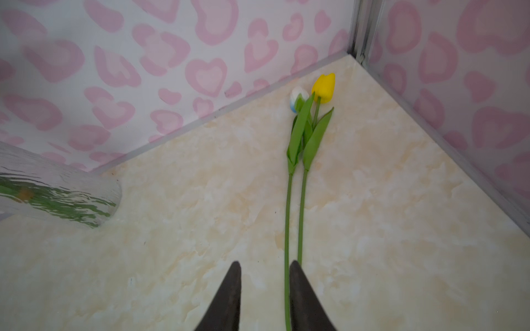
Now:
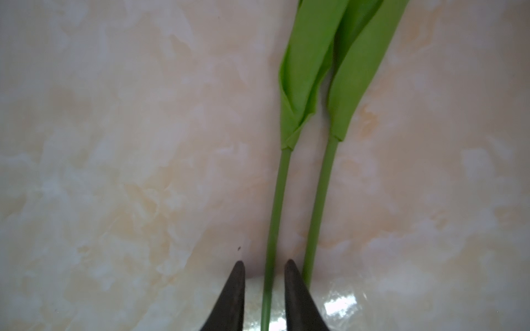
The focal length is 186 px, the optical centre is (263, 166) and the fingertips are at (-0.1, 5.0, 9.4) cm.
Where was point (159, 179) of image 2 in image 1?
[247, 189]
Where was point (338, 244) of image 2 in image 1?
[313, 207]
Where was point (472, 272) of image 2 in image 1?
[367, 213]
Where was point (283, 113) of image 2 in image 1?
[288, 163]
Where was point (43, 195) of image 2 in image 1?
[204, 199]
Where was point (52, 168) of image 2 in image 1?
[209, 189]
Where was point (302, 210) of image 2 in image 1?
[298, 195]
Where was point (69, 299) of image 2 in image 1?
[207, 239]
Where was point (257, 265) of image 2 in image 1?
[282, 218]
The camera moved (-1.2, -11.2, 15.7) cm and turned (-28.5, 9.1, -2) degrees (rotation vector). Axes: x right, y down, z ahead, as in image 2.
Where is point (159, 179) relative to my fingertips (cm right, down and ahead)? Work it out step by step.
Same point in image 1: (247, 189)
Lens distortion: small
With the camera's turn undone = (247, 189) rotated by (28.5, -9.1, 2) degrees = (215, 91)
Parallax in y = 91 − 179 = -88 px
Pixels from centre = 91 − 166 = -75 px
Depth = (focal length × move down − pixels from centre × move ahead) / parallax = (186 × (-11.2) − (-75) × 15.7) / (-88) = (-2083.2 − (-1177.5)) / (-88) = -905.7 / (-88) = 10.3 cm
Right of the camera = (x − centre x) × depth / focal length = (159 − 263) × 10.3 / 186 = -5.8 cm
Down from the camera = (y − centre y) × depth / focal length = (179 − 166) × 10.3 / 186 = 0.7 cm
From the fingertips = (right, down, depth) − fingertips = (-5.8, 0.7, 10.3) − (-0.1, 5.0, 9.4) = (-5.7, -4.3, 0.9) cm
Between the fingers? no
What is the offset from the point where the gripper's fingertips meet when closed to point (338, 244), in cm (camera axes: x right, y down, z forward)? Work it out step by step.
Same point in image 1: (313, 207)
Lens distortion: small
With the camera's turn undone = (313, 207) rotated by (28.5, -9.1, 2) degrees = (282, 114)
Parallax in y = 114 − 244 = -130 px
Pixels from centre = 114 − 166 = -52 px
Depth = (focal length × move down − pixels from centre × move ahead) / parallax = (186 × (-11.2) − (-52) × 15.7) / (-130) = (-2083.2 − (-816.4)) / (-130) = -1266.8 / (-130) = 9.7 cm
Right of the camera ≈ 3.9 cm
Down from the camera ≈ 3.8 cm
From the fingertips = (right, down, depth) − fingertips = (3.9, 3.8, 9.7) − (-0.1, 5.0, 9.4) = (4.0, -1.2, 0.3) cm
Between the fingers? maybe
